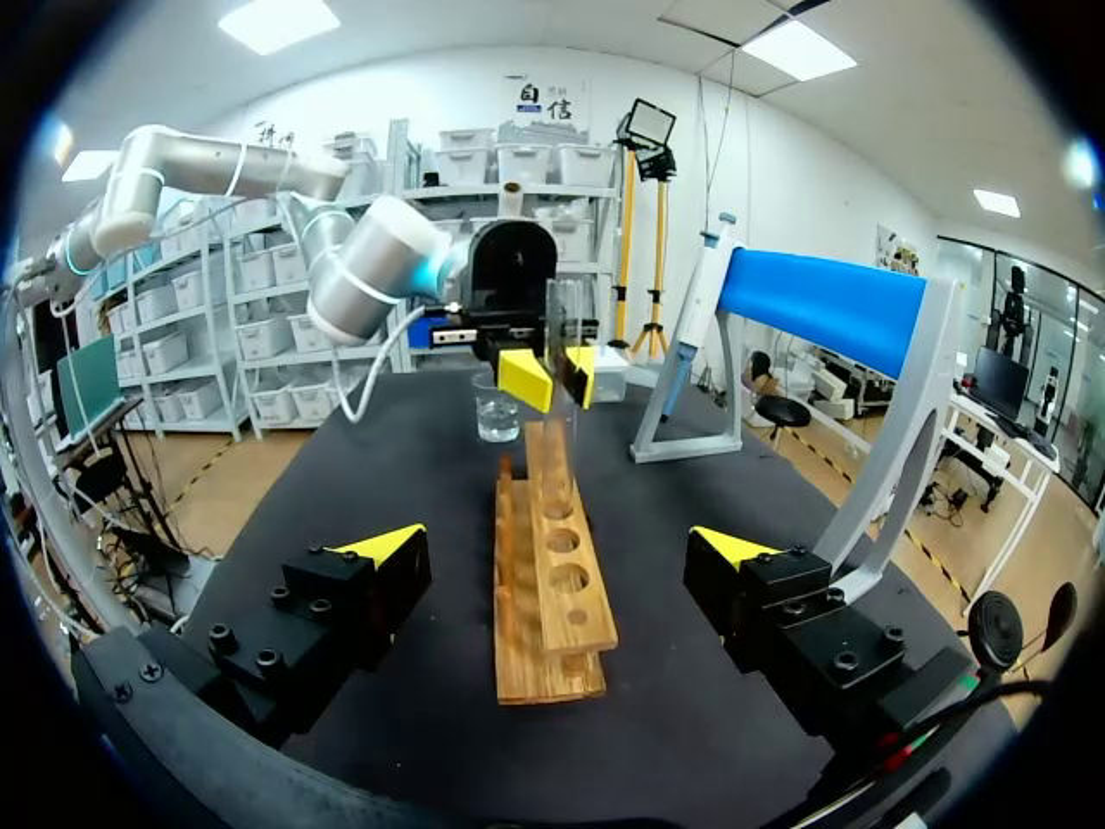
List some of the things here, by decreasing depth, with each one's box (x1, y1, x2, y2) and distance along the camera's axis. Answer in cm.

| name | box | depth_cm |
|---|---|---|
| white plastic storage bin | [290, 375, 337, 423] | 182.8 |
| white plastic storage bin | [252, 382, 295, 427] | 176.3 |
| white plastic storage bin | [540, 219, 594, 263] | 174.4 |
| white plastic storage bin | [288, 314, 335, 352] | 173.1 |
| white metal shelf | [240, 345, 380, 370] | 172.8 |
| white plastic storage bin | [237, 318, 294, 359] | 163.3 |
| white plastic storage bin | [558, 145, 616, 188] | 159.0 |
| black stool | [755, 396, 811, 447] | 158.0 |
| white plastic storage bin | [497, 145, 551, 185] | 157.9 |
| white plastic storage bin | [435, 149, 490, 187] | 157.8 |
| white plastic storage bin | [271, 244, 307, 285] | 153.2 |
| white plastic storage bin | [440, 128, 494, 150] | 152.8 |

